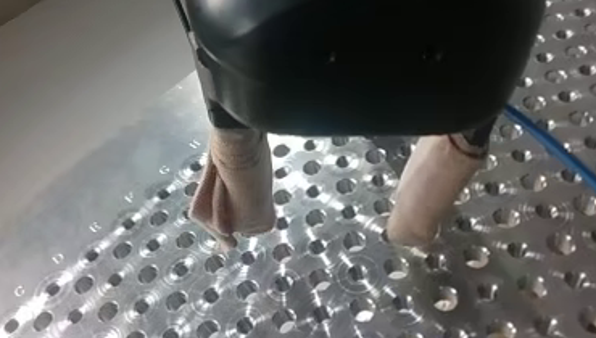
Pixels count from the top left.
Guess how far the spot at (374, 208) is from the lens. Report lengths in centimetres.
Around 19.6 centimetres.
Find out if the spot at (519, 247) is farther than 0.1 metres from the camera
Yes.
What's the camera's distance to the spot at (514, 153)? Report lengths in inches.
Around 7.8 inches.
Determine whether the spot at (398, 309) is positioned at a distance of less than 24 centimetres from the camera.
Yes.
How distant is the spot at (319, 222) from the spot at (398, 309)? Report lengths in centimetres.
Around 4.9 centimetres.
